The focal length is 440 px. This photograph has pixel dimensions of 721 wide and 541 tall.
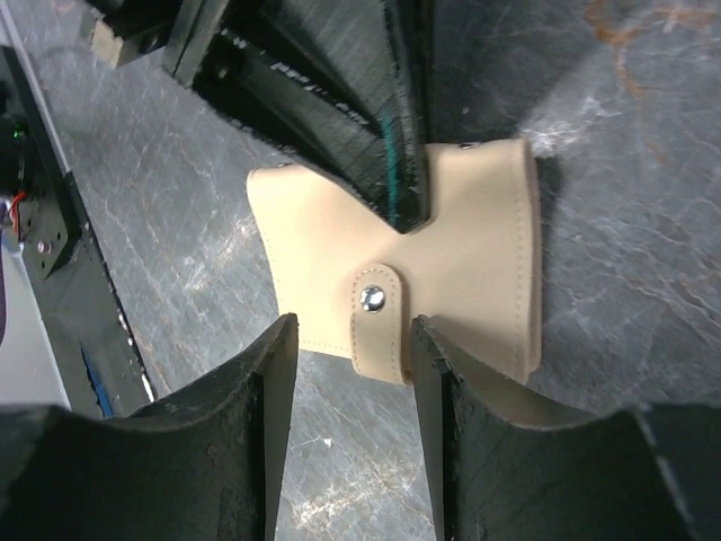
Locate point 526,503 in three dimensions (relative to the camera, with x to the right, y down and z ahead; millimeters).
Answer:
(22, 30, 57)

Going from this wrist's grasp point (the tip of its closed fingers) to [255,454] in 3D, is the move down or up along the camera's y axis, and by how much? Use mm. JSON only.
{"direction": "down", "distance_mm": 20}

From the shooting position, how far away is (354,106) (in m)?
0.12

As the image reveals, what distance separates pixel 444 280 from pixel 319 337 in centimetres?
6.2

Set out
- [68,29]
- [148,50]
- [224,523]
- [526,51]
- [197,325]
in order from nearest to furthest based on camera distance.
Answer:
[224,523] → [148,50] → [526,51] → [197,325] → [68,29]

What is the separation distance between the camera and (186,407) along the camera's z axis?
76 millimetres

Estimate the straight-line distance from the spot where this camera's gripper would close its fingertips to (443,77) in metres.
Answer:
0.09

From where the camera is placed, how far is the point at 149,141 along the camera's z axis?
0.27 m

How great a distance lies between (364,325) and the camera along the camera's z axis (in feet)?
0.53

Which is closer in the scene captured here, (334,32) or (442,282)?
(334,32)

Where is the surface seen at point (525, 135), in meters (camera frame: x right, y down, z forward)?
(0.053, -0.043, 0.139)

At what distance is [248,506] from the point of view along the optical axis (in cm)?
8.5

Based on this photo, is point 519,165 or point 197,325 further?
point 197,325

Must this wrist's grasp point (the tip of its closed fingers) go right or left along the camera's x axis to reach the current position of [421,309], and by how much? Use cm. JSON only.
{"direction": "right", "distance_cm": 2.4}

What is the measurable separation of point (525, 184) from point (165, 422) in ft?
0.35

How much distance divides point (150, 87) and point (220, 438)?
0.839ft

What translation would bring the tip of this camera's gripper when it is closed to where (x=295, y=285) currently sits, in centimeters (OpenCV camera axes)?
(-2.4, -1.2, 3.3)

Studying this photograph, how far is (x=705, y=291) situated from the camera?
0.12 metres

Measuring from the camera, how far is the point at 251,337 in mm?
224

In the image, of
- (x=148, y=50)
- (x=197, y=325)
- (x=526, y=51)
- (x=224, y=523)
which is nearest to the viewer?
(x=224, y=523)

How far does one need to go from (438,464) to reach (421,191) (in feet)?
0.25

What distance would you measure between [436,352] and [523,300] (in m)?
0.04

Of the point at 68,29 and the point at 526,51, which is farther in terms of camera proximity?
the point at 68,29

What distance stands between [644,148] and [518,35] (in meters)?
0.05

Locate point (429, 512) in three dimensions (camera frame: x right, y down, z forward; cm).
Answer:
(2.8, 9.4, 17.1)

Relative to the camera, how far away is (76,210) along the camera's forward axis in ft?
1.07

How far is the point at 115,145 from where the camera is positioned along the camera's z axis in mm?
288
